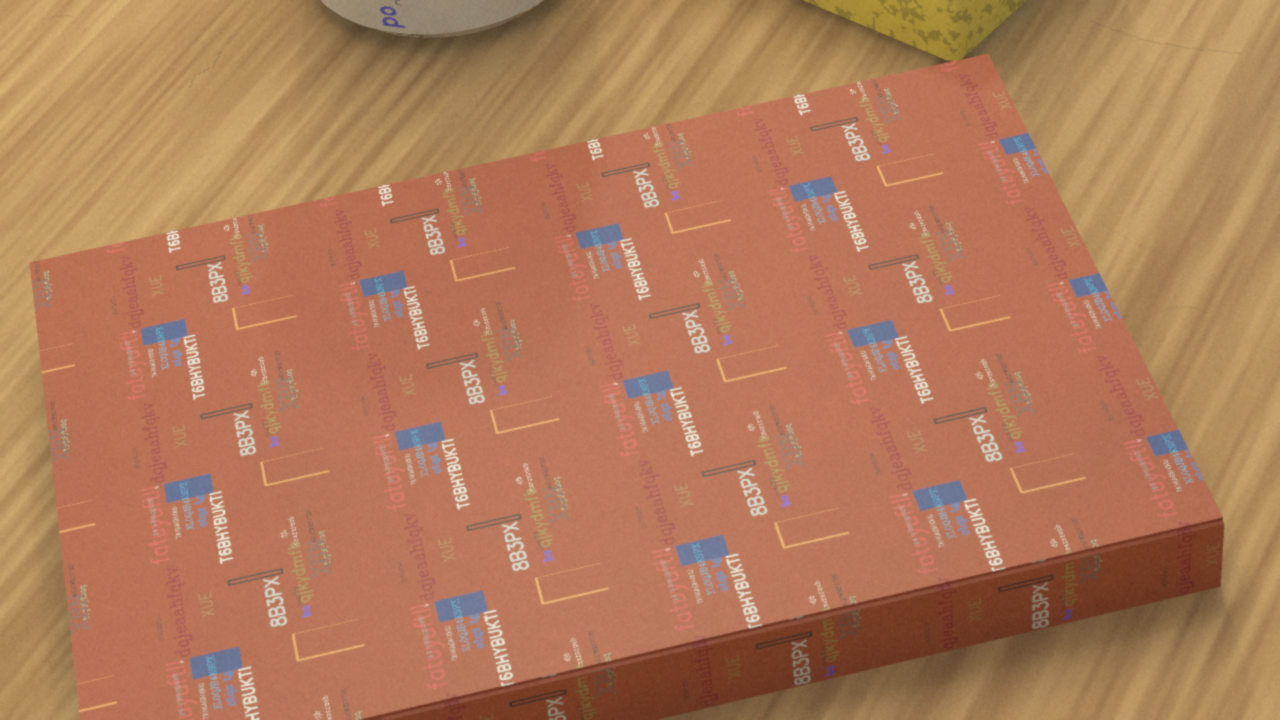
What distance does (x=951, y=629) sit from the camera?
621mm

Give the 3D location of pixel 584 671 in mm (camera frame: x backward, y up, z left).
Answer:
(-606, -63, 11)

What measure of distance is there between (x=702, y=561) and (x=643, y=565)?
12mm

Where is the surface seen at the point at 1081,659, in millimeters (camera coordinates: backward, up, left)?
(-621, -62, -92)

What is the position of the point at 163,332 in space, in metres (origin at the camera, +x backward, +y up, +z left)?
(-0.689, 0.006, 0.110)

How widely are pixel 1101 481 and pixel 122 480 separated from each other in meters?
0.213

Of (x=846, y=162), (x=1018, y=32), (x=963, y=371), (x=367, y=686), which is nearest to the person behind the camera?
(x=367, y=686)

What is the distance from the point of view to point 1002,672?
2.036 ft

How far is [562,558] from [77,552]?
10.6 centimetres

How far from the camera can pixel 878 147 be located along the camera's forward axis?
2.336 ft

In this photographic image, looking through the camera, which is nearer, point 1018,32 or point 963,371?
point 963,371

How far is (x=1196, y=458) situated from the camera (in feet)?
2.160

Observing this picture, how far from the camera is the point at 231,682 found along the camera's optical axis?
611 millimetres

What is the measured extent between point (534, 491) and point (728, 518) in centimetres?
4.3

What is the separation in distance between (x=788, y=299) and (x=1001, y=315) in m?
0.048

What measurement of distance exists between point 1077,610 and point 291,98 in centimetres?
26.8

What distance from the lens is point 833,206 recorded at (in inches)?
27.49

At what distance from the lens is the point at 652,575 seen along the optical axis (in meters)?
0.621

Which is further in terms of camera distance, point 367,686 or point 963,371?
point 963,371

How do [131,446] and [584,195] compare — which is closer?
[131,446]

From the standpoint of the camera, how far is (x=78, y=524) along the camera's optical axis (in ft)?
2.125

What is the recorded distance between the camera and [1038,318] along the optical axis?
665 millimetres

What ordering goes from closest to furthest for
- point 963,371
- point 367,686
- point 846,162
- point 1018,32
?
point 367,686
point 963,371
point 846,162
point 1018,32
